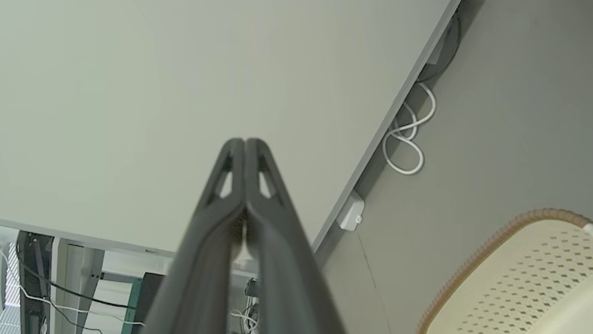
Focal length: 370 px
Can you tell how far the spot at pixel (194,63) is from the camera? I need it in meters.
0.679
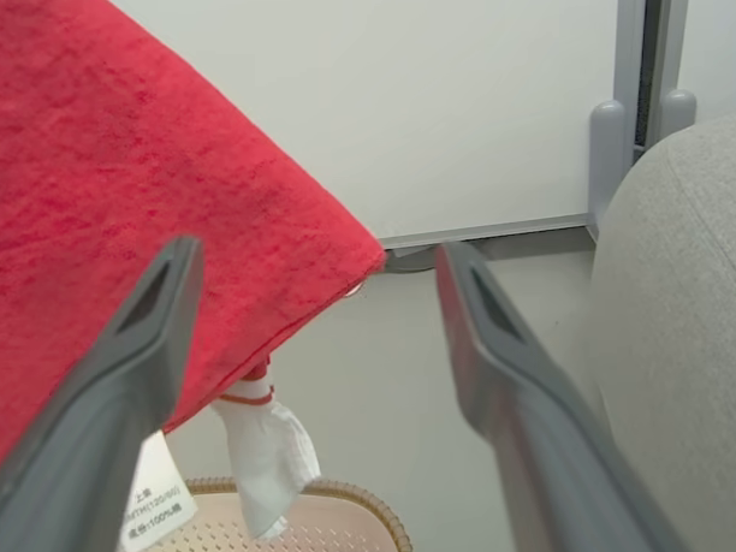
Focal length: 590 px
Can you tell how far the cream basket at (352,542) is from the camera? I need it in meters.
0.492
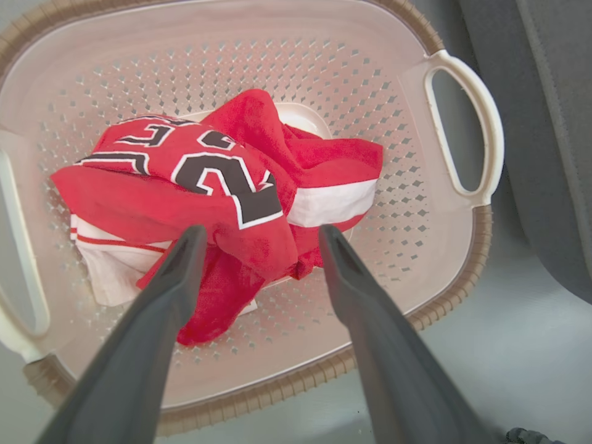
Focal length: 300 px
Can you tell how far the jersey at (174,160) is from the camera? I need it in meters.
0.175
